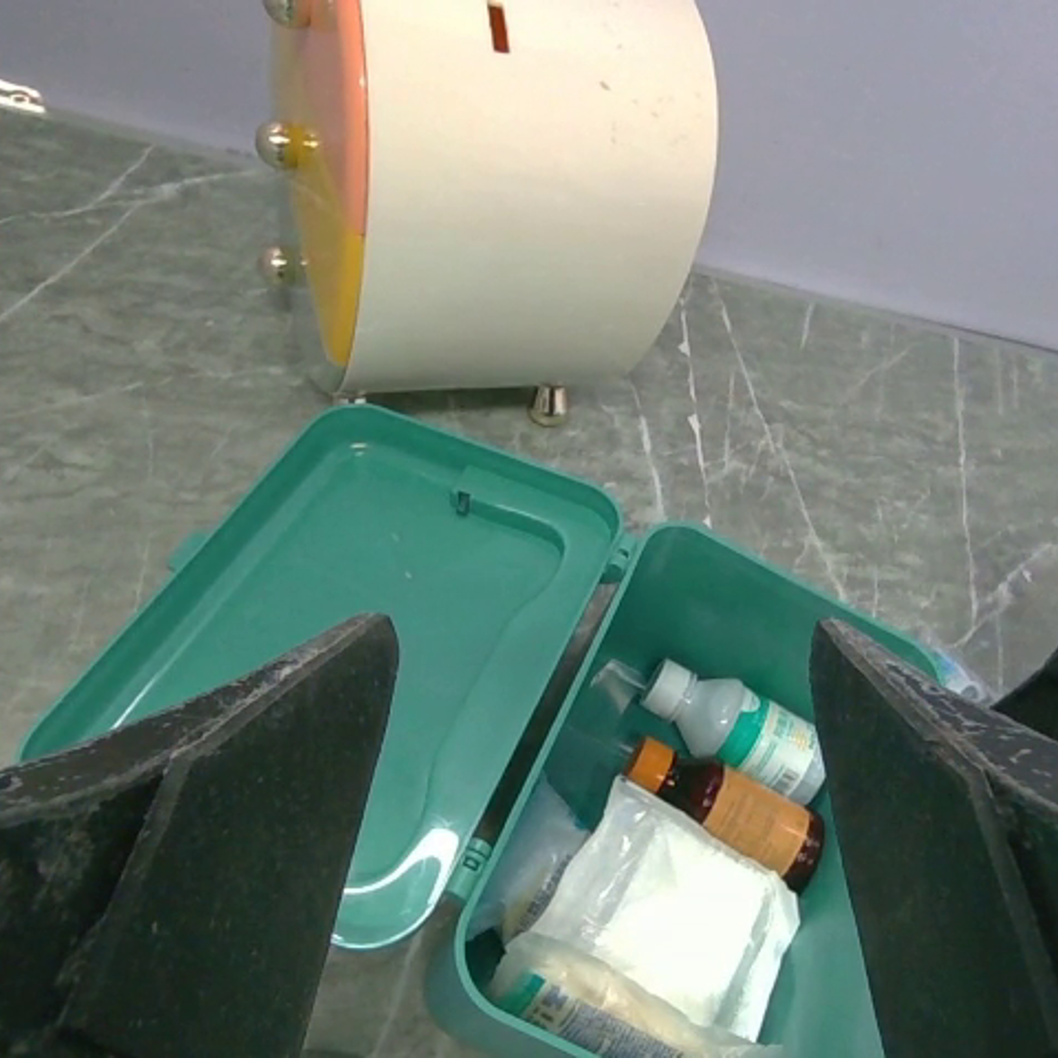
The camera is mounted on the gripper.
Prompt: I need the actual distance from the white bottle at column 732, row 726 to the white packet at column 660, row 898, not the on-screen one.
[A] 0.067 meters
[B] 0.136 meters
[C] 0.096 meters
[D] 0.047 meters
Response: C

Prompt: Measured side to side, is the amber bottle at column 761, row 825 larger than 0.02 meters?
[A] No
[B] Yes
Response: B

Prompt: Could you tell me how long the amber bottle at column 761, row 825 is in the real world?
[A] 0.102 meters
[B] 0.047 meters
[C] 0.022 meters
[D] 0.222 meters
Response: A

